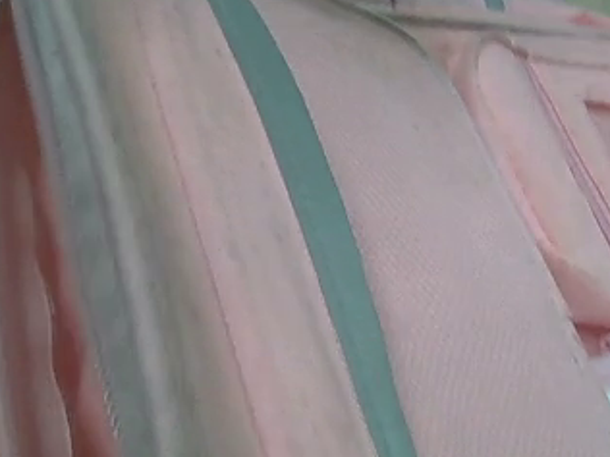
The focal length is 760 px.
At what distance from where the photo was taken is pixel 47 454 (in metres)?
0.12

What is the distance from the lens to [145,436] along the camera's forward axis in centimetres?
8.5

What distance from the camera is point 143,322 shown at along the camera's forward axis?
0.09 meters

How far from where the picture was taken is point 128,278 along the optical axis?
3.82 inches

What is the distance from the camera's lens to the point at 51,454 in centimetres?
12.2

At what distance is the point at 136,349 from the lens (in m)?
0.09

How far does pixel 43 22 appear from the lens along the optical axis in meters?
0.12

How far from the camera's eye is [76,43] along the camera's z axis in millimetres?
121

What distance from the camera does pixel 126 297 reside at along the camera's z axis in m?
0.10
